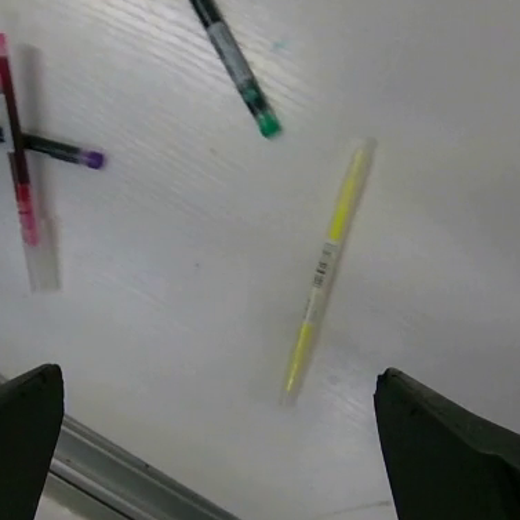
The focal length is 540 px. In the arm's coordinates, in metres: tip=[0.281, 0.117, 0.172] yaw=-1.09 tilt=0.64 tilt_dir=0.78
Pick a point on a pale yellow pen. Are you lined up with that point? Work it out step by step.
Pale yellow pen: at (359, 168)
Spot straight below the gripper: (290, 272)
Error right in the picture ≈ 0.033 m
Error up in the picture ≈ 0.055 m
Picture right, in the arm's axes = (cos(yaw), sin(yaw)) = (cos(-1.09), sin(-1.09)) = (0.462, -0.887)
Picture up, in the arm's axes = (-sin(yaw), cos(yaw)) = (0.887, 0.462)
Move = error right · picture right + error up · picture up = 0.033 · (0.462, -0.887) + 0.055 · (0.887, 0.462) = (0.064, -0.004) m
New position = tip + move = (0.281, 0.117) + (0.064, -0.004) = (0.345, 0.113) m
Distance to move = √(0.064² + (-0.004)²) = 0.064 m
Lined up (within 0.02 m)? 0.064 ≥ 0.02, so no
